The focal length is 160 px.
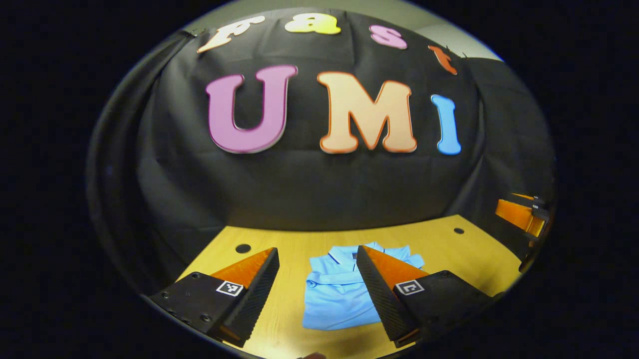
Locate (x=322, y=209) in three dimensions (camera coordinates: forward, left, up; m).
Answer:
(0.514, -0.010, -0.104)

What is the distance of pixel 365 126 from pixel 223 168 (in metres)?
0.455

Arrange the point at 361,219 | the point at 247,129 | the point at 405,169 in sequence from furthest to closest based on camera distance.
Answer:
the point at 361,219
the point at 405,169
the point at 247,129

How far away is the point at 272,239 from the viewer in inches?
19.55

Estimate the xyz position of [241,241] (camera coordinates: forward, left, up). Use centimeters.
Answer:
(46.6, 26.7, -23.3)

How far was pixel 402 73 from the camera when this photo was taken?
14.58 inches

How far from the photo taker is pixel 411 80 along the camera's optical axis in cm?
37.6

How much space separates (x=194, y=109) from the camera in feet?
1.182

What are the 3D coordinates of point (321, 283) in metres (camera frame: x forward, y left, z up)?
(0.305, -0.005, -0.272)

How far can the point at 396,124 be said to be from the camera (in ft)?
1.388

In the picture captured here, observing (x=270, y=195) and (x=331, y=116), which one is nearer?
(x=331, y=116)

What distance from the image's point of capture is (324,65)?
1.162ft

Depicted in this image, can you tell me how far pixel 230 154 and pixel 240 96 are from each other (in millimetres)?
206

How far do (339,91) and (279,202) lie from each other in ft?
1.385

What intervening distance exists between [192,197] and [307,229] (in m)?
0.458

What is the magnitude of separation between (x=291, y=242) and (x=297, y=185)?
21.6cm

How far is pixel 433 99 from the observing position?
0.394 meters

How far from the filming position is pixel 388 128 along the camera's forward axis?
1.398 ft

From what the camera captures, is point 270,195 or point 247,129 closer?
point 247,129

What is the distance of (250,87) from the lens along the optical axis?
0.364 metres

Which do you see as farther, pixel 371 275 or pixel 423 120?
pixel 423 120

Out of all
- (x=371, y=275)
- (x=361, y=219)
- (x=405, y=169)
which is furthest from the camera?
(x=361, y=219)

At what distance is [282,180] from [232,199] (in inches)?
7.77
